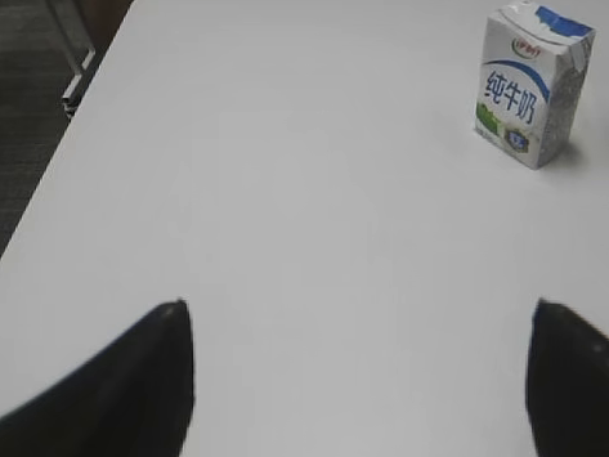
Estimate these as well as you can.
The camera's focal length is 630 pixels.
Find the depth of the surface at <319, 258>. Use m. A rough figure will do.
0.44 m.
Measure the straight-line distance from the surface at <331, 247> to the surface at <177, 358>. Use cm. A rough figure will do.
33 cm.
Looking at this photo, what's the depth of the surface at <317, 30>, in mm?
610 mm.
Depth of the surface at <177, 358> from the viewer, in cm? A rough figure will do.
11 cm.
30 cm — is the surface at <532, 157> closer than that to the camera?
No.
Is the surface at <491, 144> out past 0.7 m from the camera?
No.
